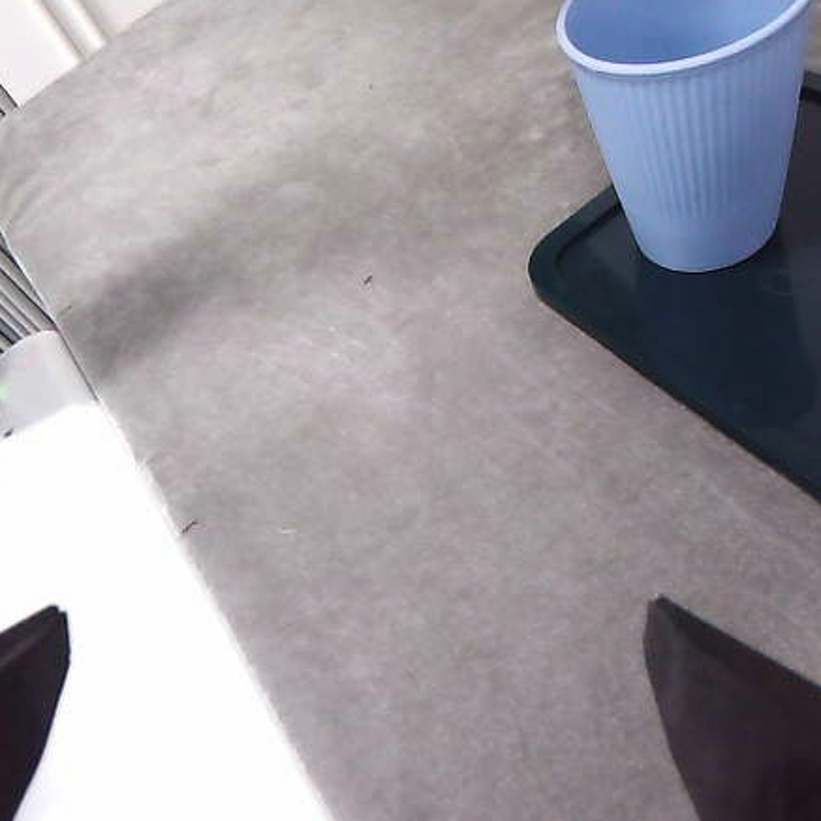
- The tray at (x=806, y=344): left or right of the hand?
- Right
- To aim at the white platform, where should the TCP go, across and up or down?
- 7.2 cm to the left / 16.8 cm down
- How far must I translate sideways so my jaws align with the cup?
- 10.3 cm to the right
- How far must you still advance to be level with the white platform?
- Around 14.8 cm
